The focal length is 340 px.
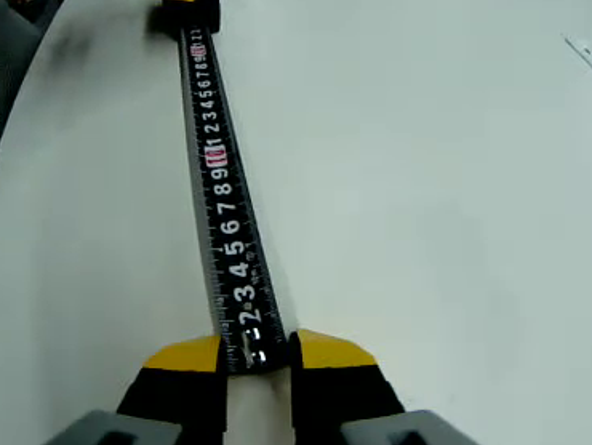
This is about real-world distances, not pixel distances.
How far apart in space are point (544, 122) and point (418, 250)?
0.522 ft

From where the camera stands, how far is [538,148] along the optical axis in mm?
184

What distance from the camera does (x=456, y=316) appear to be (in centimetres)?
13.9

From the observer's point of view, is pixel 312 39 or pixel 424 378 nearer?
pixel 424 378

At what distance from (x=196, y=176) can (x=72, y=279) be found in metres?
0.084

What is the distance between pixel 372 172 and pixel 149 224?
0.117m

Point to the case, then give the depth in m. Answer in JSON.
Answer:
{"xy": [202, 12], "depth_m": 0.216}

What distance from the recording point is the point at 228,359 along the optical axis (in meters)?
0.110

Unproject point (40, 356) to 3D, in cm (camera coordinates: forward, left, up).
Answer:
(12.3, 12.2, -7.2)

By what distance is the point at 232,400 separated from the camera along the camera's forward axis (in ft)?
0.403

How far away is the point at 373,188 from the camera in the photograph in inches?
6.66

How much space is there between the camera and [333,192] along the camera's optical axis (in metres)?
0.168

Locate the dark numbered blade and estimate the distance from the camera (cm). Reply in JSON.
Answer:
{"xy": [224, 199], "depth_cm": 15.0}

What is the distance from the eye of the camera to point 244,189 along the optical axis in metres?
0.156

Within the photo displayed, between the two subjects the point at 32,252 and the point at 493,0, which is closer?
the point at 32,252

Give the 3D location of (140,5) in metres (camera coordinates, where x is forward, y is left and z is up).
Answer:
(0.270, 0.160, 0.222)

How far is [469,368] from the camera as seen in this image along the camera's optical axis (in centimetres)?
12.8

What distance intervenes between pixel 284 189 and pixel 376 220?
4.8 centimetres

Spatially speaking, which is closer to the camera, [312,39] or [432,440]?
[432,440]
